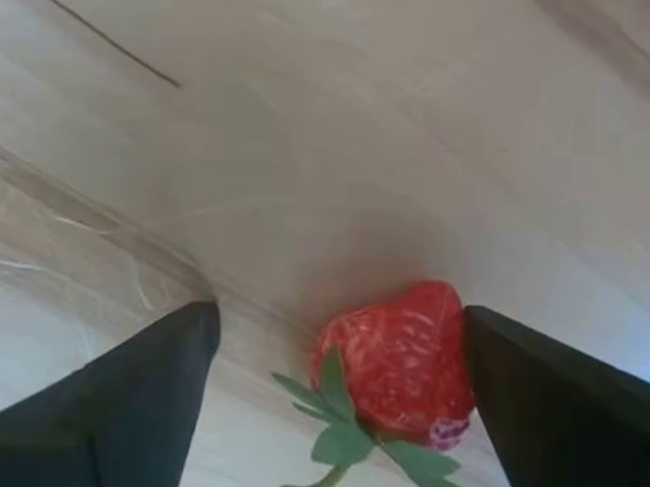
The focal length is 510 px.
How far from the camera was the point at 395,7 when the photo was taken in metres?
0.078

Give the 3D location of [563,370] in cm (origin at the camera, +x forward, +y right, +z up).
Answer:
(8.0, 3.6, -1.9)

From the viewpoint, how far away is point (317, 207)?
0.090m

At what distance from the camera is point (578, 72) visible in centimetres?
8.9

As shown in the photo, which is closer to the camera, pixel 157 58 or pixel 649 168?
pixel 157 58

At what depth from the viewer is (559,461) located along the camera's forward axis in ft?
0.266

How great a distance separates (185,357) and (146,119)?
3.9 centimetres

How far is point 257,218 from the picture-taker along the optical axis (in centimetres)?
8.8

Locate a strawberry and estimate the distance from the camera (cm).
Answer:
[398, 367], 9.8 cm

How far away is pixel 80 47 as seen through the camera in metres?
0.071

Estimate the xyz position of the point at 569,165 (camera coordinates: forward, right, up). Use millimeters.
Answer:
(97, 45, 14)

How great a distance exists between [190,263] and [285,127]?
2.9 centimetres

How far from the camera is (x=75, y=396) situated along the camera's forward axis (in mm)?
61

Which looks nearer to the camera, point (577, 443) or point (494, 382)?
point (577, 443)

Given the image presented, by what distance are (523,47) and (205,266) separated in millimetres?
65

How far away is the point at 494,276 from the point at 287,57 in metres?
0.059

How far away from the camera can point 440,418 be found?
0.099 m
